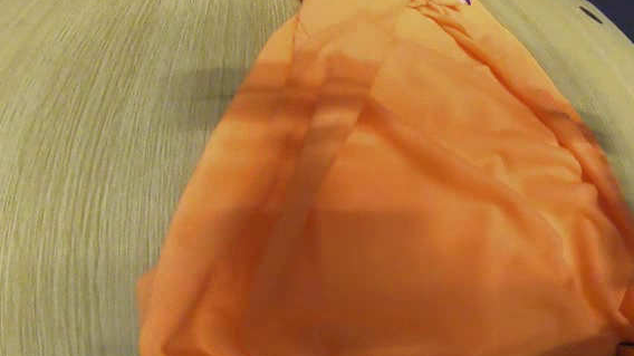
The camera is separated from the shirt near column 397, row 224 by 15 centimeters.
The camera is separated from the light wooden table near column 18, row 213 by 14 centimeters.
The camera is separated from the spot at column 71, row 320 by 12 centimeters.
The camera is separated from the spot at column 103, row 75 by 19 centimeters.
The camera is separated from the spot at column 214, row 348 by 12 centimeters.
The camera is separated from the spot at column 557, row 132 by 20 centimeters.
